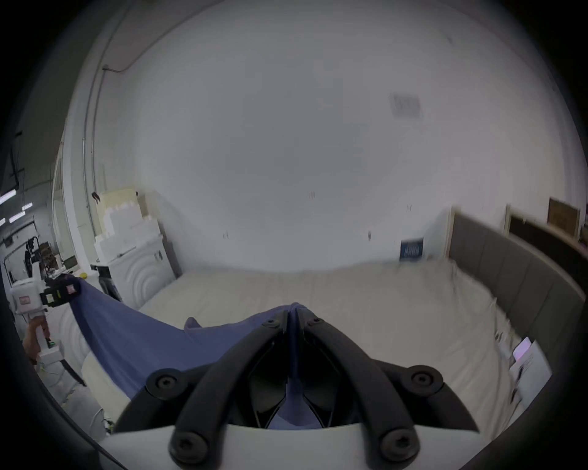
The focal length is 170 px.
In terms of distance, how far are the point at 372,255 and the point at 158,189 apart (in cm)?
180.1

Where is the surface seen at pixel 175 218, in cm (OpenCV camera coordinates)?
(-99.8, -14.7, 125.2)

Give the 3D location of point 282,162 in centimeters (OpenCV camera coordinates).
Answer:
(-7.0, -44.1, 99.1)

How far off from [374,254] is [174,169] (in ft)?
5.35

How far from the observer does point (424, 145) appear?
2.625 feet

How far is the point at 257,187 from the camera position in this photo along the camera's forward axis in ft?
3.49

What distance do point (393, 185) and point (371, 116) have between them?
0.44 m

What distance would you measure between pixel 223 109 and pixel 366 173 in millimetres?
1034

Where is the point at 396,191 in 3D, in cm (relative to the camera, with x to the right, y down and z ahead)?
(62.7, -27.3, 93.4)

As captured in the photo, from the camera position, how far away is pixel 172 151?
106.4 cm

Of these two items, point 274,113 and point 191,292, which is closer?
point 274,113

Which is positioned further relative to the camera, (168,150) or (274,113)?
(168,150)

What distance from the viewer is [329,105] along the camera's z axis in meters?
0.83

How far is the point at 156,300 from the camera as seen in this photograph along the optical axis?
34.25 inches

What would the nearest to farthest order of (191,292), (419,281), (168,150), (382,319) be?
1. (382,319)
2. (419,281)
3. (191,292)
4. (168,150)

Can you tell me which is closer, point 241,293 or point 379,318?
point 379,318

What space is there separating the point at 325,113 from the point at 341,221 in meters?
0.67

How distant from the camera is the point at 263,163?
1009 millimetres

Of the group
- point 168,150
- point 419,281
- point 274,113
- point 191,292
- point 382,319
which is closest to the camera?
point 382,319

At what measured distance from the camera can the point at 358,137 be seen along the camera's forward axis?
2.868 ft

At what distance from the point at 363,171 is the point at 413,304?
764 mm

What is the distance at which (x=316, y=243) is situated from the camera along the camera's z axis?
44.04 inches

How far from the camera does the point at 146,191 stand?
4.042ft
